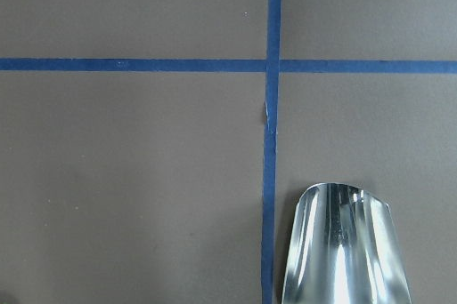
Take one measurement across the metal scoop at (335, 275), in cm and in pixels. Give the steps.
True size ≈ 9.6 cm
Opposite edges: (284, 275), (405, 275)
Apparent size = 405 - 284 = 121 px
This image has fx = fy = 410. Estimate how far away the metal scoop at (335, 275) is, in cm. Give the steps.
Distance from the camera = focal length * true size / apparent size = 410 * 9.6 / 121 = 32.5 cm
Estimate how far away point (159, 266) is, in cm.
34.1
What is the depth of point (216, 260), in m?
0.340
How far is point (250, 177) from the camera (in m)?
0.334
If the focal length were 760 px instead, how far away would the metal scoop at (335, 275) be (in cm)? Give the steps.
Distance from the camera = focal length * true size / apparent size = 760 * 9.6 / 121 = 60.3 cm
